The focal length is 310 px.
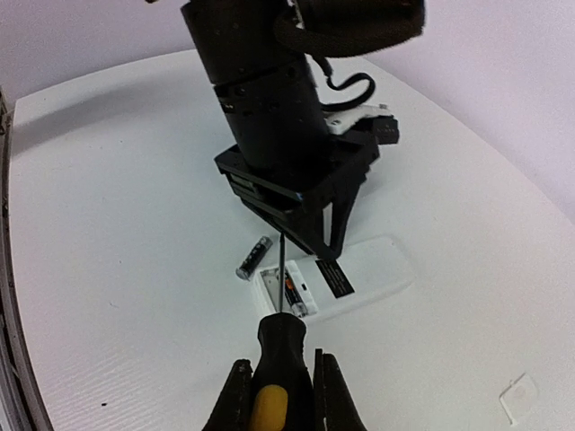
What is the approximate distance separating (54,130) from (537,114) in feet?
2.541

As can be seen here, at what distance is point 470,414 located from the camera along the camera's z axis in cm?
18.4

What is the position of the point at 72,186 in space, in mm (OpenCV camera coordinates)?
(-222, -32, 276)

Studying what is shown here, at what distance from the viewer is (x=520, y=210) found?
0.367m

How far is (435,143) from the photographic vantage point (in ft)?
1.422

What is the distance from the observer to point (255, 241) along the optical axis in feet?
0.880

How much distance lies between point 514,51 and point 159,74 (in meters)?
0.625

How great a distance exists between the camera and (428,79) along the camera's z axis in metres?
0.562

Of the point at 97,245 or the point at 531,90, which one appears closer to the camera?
the point at 97,245

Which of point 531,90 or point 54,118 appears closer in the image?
point 54,118

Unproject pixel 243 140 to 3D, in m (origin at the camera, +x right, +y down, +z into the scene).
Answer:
(-0.021, -0.043, 0.172)

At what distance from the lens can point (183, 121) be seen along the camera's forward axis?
1.214 ft

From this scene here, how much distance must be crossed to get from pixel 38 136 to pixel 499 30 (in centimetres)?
76.0

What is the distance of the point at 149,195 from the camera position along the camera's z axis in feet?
0.932

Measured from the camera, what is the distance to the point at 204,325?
213mm

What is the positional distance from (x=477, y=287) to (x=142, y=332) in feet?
1.019

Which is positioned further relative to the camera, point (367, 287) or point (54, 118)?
point (54, 118)

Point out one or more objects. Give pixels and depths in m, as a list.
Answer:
- small white battery cover (520, 395): 0.192 m
- white remote control (359, 279): 0.255 m
- black-and-yellow screwdriver (280, 337): 0.097 m
